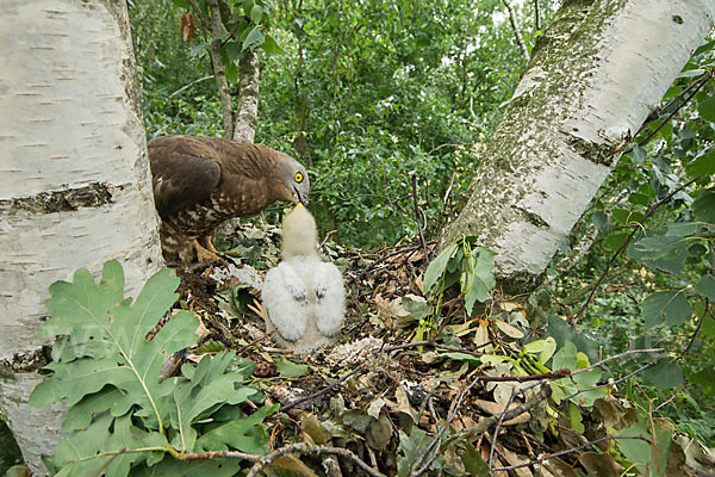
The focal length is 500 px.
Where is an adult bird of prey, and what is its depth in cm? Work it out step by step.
Pixel: (216, 186)
Edges: (154, 200), (302, 166)
Size in pixels = √((302 − 154)² + (200 − 166)²) = 152 px
True size ≈ 35.0 cm
Distance = focal length × true size ÷ size in pixels = 500 × 35.0 ÷ 152 = 115.1 cm
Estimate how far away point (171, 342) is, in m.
0.50
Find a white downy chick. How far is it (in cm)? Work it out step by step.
Pixel: (303, 290)
Edges: (298, 204), (306, 353)
Size in pixels = √((306 − 298)² + (353 − 204)²) = 149 px
True size ≈ 27.1 cm
Distance = focal length × true size ÷ size in pixels = 500 × 27.1 ÷ 149 = 90.9 cm
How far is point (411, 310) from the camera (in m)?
0.73
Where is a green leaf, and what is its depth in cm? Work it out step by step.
Pixel: (203, 395)
Edges: (172, 443), (232, 352)
Size in pixels = √((232 − 172)² + (443 − 352)²) = 109 px
True size ≈ 10.7 cm
Distance = focal length × true size ÷ size in pixels = 500 × 10.7 ÷ 109 = 49.1 cm
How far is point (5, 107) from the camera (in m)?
0.45
